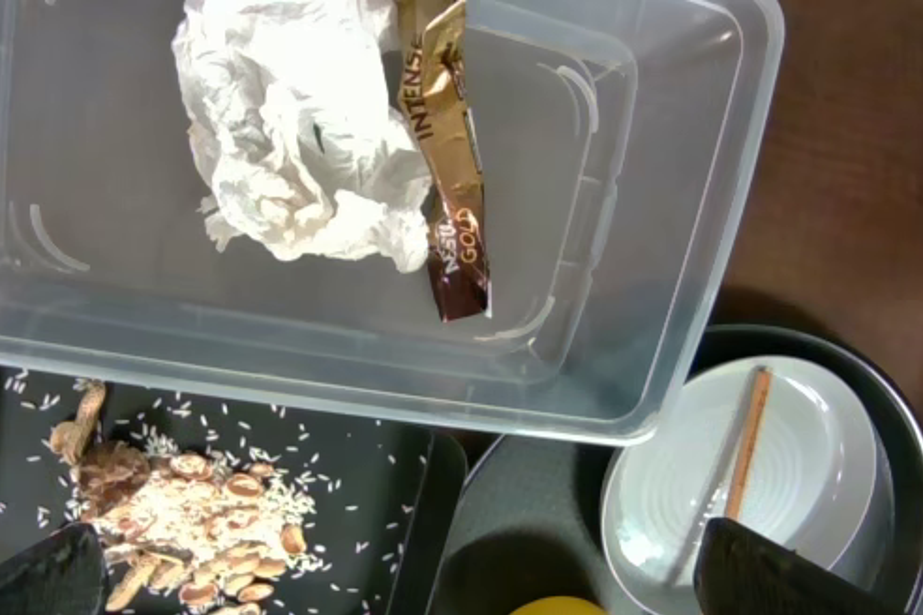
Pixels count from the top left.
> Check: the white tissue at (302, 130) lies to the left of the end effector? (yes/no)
yes
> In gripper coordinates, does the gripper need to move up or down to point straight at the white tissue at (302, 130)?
up
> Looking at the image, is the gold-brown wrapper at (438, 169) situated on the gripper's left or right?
right
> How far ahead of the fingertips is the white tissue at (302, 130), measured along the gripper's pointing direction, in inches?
8.9
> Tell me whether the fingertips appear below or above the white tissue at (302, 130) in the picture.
below
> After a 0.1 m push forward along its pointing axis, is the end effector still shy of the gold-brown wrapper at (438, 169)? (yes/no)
yes
